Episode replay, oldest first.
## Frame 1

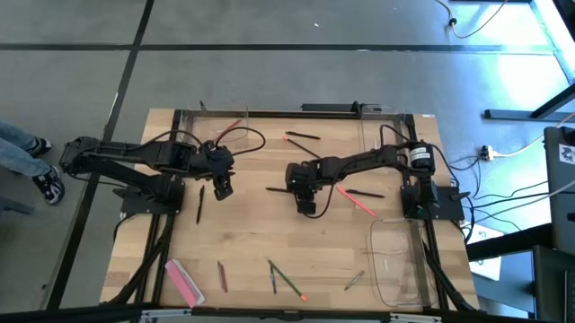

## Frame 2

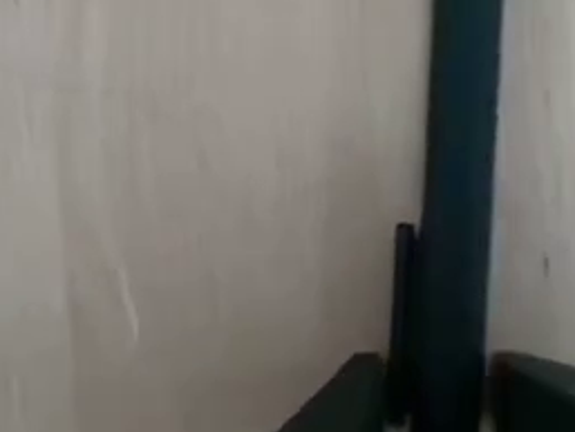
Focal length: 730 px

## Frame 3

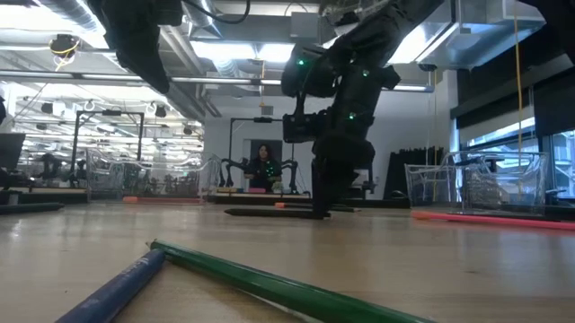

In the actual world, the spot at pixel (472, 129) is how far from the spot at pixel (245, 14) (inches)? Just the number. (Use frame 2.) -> 1.4
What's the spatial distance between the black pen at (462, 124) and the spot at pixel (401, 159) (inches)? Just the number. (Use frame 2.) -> 0.4
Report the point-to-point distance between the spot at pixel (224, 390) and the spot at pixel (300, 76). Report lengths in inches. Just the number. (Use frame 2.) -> 1.9
